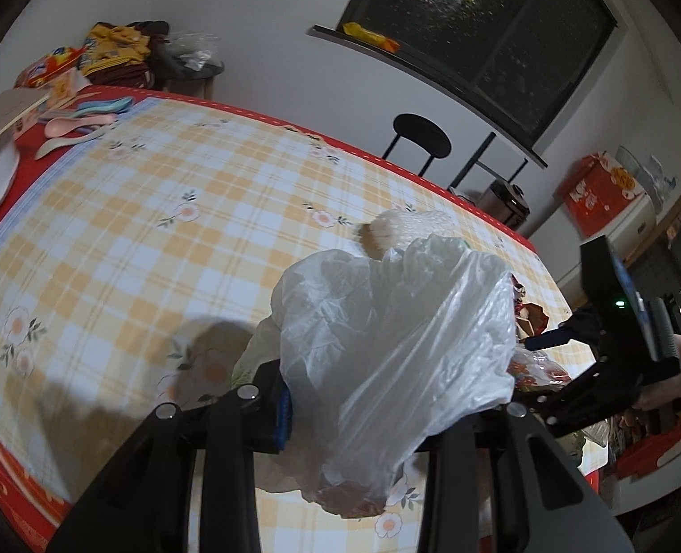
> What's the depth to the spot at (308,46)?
82.5cm from the camera.
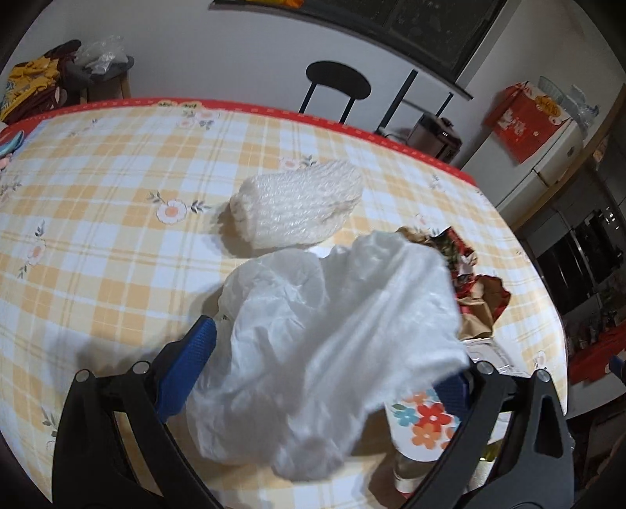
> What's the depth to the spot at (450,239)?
21.4cm from the camera.
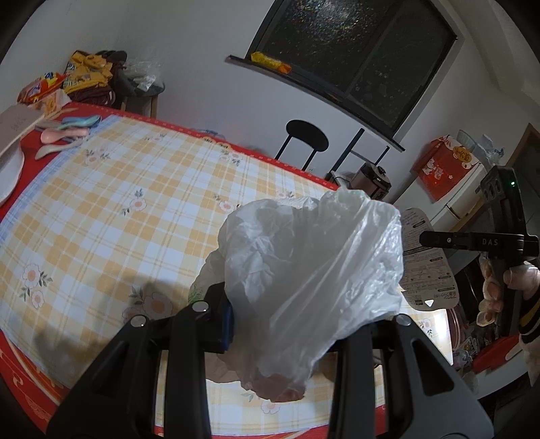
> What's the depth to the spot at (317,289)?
7.0cm from the camera.
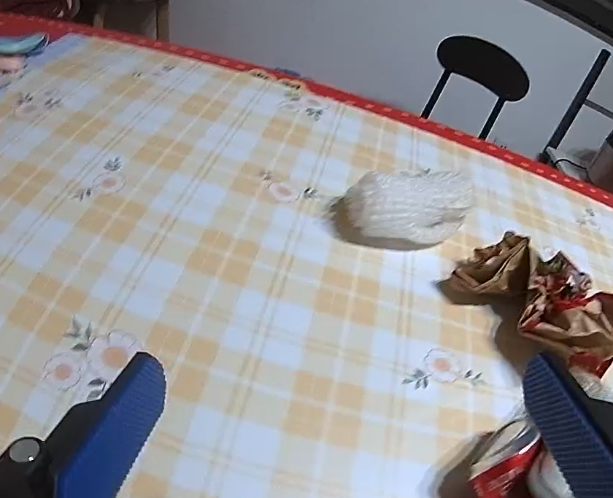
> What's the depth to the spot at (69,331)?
27.6cm from the camera.
